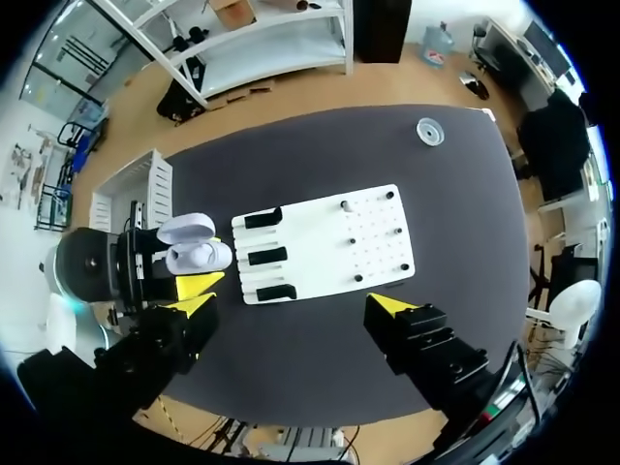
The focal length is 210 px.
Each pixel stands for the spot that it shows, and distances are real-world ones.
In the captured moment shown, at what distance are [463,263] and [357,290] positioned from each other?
0.707 ft

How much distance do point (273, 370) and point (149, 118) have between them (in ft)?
7.831

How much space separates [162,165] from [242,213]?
237mm

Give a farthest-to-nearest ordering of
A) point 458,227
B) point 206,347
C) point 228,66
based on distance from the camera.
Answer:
point 228,66 → point 206,347 → point 458,227

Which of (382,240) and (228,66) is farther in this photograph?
(228,66)

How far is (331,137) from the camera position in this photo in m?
0.352

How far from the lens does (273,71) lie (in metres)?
1.104

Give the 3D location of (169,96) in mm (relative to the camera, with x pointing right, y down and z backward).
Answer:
(-1121, -1129, -1247)

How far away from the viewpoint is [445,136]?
31.5cm

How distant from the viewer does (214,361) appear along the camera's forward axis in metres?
0.340

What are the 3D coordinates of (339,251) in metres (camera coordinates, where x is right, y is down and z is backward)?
(0.066, 0.040, -0.322)

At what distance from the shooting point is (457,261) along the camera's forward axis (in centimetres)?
28.8

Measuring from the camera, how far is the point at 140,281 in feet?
0.497

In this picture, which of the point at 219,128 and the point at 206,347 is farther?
the point at 219,128

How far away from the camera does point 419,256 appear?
0.303 m

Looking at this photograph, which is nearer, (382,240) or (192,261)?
(192,261)

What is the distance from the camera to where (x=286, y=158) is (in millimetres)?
361

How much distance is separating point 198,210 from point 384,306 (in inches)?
15.36

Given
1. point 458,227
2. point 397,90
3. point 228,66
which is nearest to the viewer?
point 458,227

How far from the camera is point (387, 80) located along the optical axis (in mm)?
1121

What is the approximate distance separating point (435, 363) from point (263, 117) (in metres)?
1.476

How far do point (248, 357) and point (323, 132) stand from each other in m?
0.457

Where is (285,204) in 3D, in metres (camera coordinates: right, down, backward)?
(-0.022, -0.037, -0.351)
